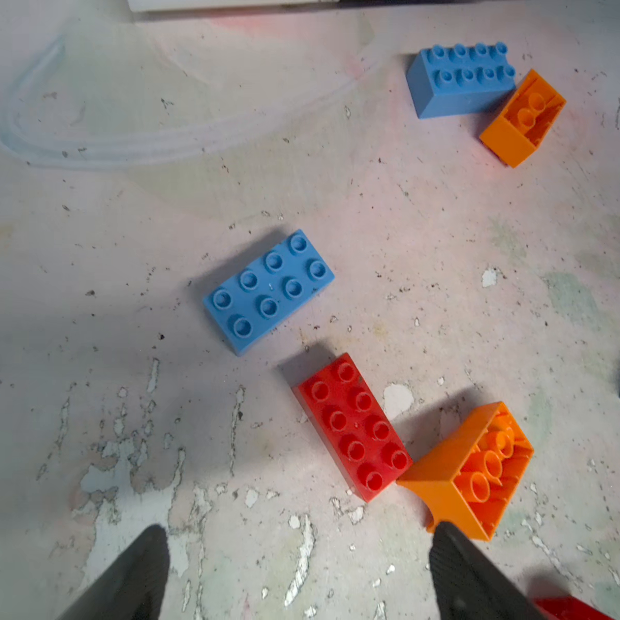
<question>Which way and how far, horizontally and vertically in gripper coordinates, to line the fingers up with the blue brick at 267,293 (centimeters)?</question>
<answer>To line the gripper up with the blue brick at 267,293 in its own frame, it should move 1.6cm left and 2.4cm up.</answer>
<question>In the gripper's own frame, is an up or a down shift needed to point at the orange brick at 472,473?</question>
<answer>In the tool frame, the vertical direction toward the orange brick at 472,473 is down.</answer>
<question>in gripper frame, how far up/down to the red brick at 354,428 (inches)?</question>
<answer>The TCP, moving up or down in the tool frame to center on the red brick at 354,428, needs to go 1.2in down.</answer>
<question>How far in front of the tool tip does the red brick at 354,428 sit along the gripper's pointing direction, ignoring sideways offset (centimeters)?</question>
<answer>Approximately 7.2cm.</answer>
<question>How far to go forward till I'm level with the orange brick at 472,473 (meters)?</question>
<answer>It's 0.061m.</answer>
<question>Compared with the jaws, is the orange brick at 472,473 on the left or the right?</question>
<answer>The orange brick at 472,473? right.</answer>
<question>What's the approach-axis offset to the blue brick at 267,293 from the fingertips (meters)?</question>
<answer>Looks like 0.103m.</answer>
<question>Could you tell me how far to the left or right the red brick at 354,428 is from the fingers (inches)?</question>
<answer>1.1in right to line up with the red brick at 354,428.</answer>
